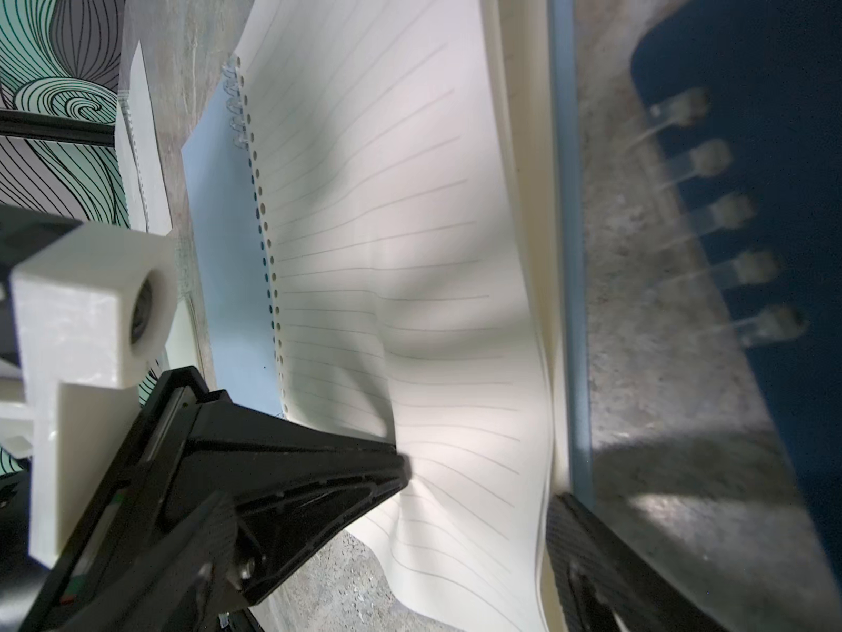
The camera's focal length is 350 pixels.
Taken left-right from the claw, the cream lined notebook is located twelve millimetres right.
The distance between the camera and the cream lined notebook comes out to one hundred twenty-nine millimetres.
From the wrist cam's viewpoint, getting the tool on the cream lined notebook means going up.
